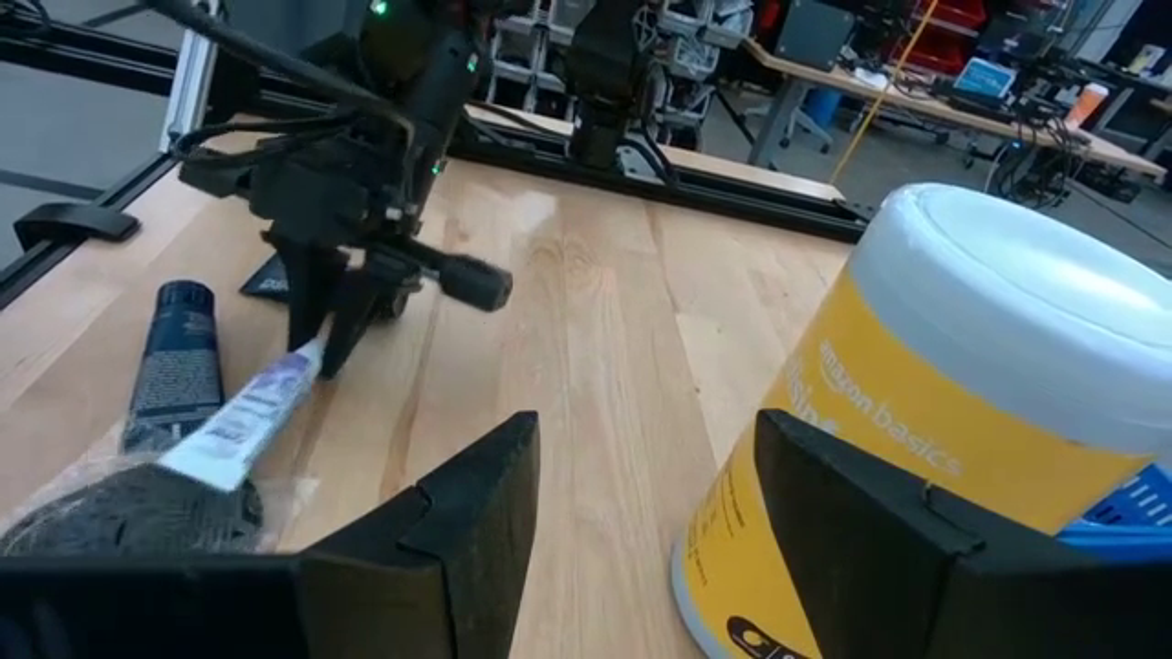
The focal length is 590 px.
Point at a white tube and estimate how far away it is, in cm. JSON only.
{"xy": [240, 425], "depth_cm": 28.7}
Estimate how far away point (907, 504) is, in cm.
6.8
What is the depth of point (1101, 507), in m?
0.408
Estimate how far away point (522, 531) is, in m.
0.090
